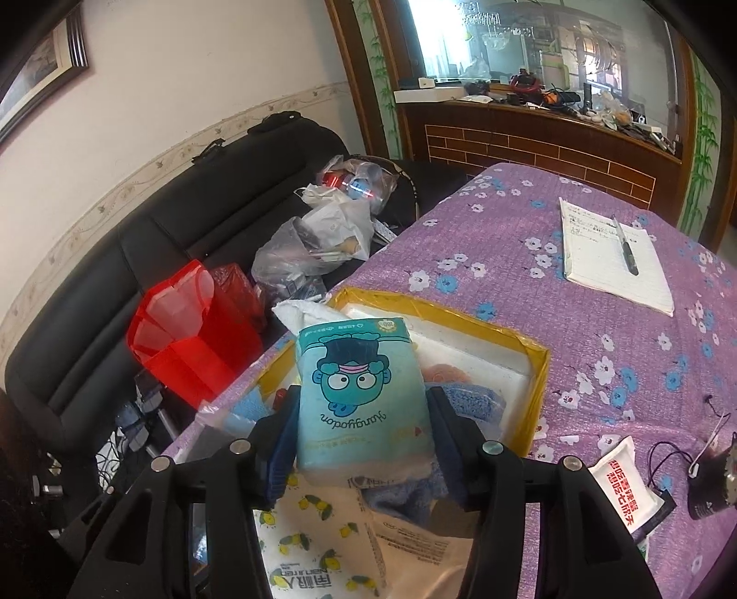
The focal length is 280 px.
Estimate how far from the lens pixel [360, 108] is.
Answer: ~114.0 cm
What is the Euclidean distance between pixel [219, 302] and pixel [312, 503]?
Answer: ~45.3 cm
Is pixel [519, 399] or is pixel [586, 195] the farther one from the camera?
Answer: Pixel [586, 195]
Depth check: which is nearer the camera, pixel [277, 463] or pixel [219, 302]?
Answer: Pixel [277, 463]
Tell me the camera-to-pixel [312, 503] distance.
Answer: ~9.6 cm
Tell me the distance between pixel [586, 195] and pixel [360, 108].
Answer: ~122.1 cm
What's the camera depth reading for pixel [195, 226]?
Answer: ~82.4 cm
